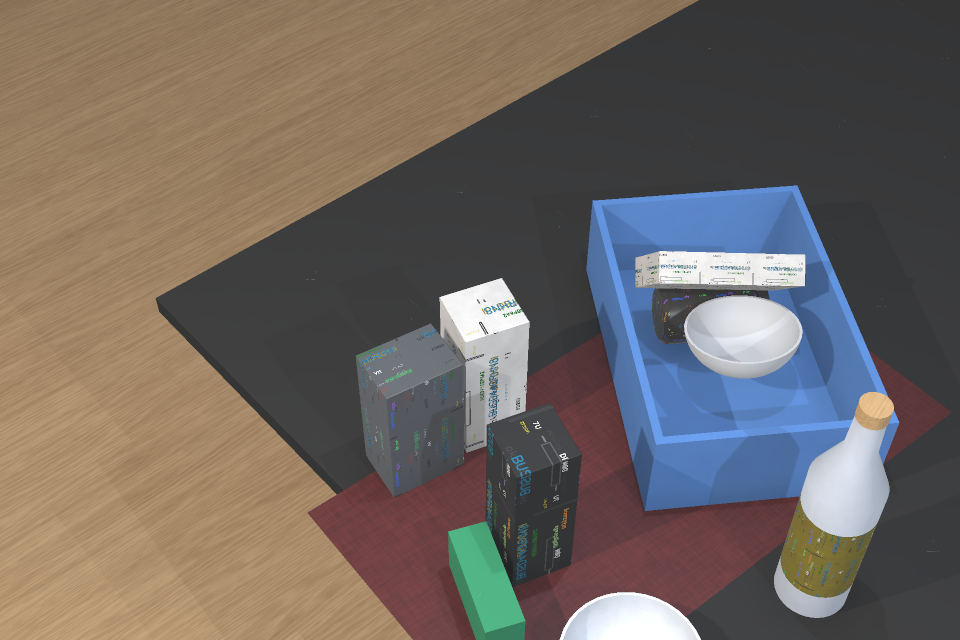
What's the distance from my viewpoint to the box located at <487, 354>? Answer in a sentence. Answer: In camera coordinates, the box located at <487, 354> has a depth of 1.34m.
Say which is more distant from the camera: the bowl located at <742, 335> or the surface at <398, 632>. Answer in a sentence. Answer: Depth comparison of the bowl located at <742, 335> and the surface at <398, 632>: the farther is the surface at <398, 632>.
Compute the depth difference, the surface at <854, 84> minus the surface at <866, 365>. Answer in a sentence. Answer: The camera's distance to the surface at <854, 84> is greater than its distance to the surface at <866, 365> by 0.54m.
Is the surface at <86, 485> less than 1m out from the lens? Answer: No
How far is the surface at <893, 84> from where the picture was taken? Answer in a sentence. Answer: As far as I can tell, the surface at <893, 84> is 1.93m from the camera.
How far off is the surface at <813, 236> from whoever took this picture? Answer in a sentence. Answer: The estimated depth of the surface at <813, 236> from the camera is 1.53m.
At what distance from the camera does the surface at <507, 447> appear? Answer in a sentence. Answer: The range from the camera to the surface at <507, 447> is 1.21m.
